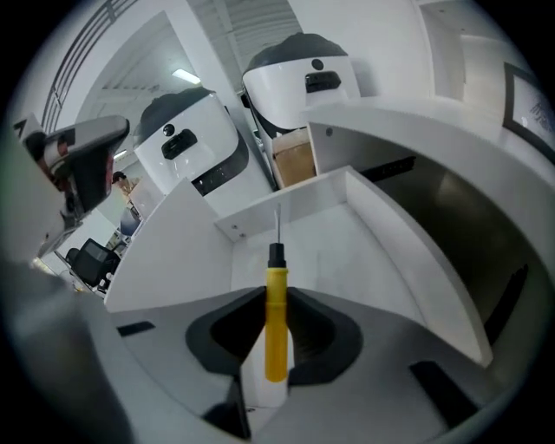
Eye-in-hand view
In this picture, how far from the camera is the point at (193, 272)?
=> approx. 17.6 cm
What's the straight distance from the point at (221, 154) over to the point at (244, 230)?
=> approx. 45.6 cm
Say whether the point at (336, 142) sits closer to the lens than the point at (335, 211) does. Reply YES or NO.
=> YES
Range to the point at (221, 154)?
=> approx. 53.5 cm
In this picture, how far from the camera is the point at (316, 179)?
=> approx. 22.8 cm
Estimate depth: the point at (349, 290).
=> approx. 16.8 cm
Between the point at (349, 290) and the point at (193, 272), how far is it?
=> approx. 23.9 cm
